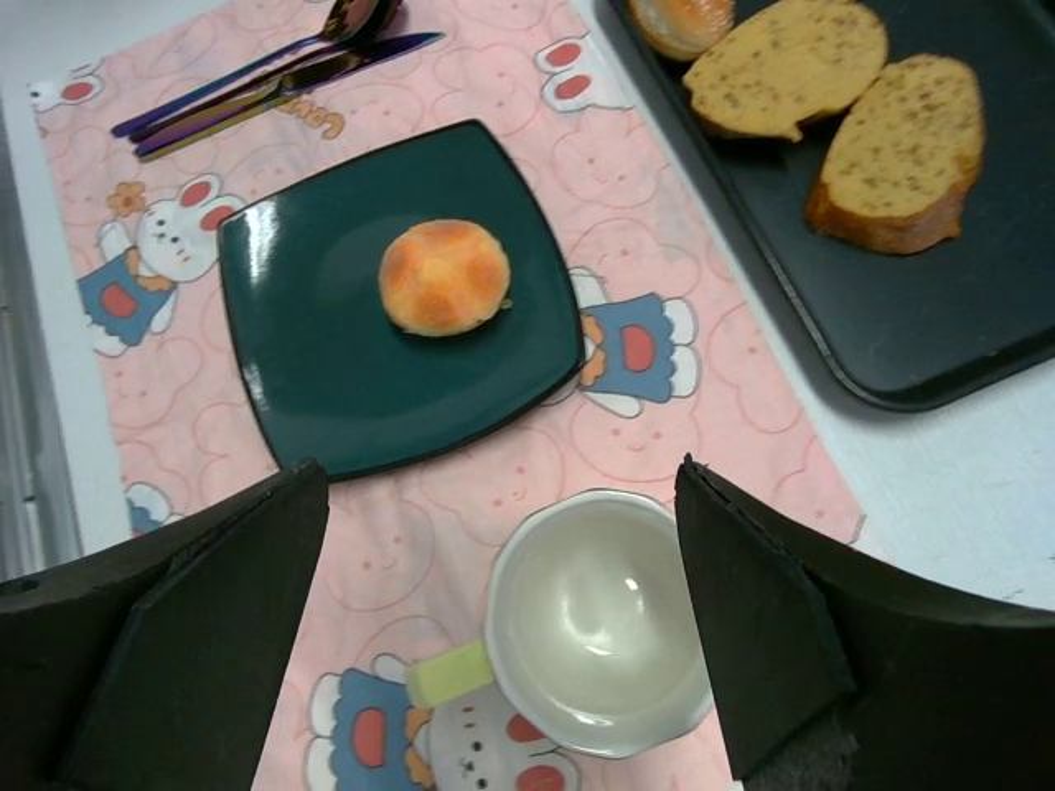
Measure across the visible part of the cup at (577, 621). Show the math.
True size ≈ 8.1 cm
Edges: (546, 734), (614, 491)
Apparent size = √((614 − 546)² + (734 − 491)²) = 252 px
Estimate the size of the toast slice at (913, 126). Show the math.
True size ≈ 11.4 cm
Edges: (873, 249), (937, 56)
Apparent size = √((937 − 873)² + (249 − 56)²) = 203 px
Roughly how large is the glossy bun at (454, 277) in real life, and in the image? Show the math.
True size ≈ 6.8 cm
Edges: (379, 277), (510, 277)
Apparent size = 510 − 379 = 131 px
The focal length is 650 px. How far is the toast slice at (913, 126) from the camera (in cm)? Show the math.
Distance from the camera = focal length × true size ÷ apparent size = 650 × 11.4 ÷ 203 = 36.5 cm
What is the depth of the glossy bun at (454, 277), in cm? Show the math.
Distance from the camera = focal length × true size ÷ apparent size = 650 × 6.8 ÷ 131 = 33.7 cm
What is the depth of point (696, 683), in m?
0.212
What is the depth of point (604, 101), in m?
0.391
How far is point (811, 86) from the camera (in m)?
0.350
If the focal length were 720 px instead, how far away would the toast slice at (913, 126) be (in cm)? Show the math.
Distance from the camera = focal length × true size ÷ apparent size = 720 × 11.4 ÷ 203 = 40.4 cm
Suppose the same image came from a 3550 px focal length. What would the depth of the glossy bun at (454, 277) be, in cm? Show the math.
Distance from the camera = focal length × true size ÷ apparent size = 3550 × 6.8 ÷ 131 = 184.3 cm
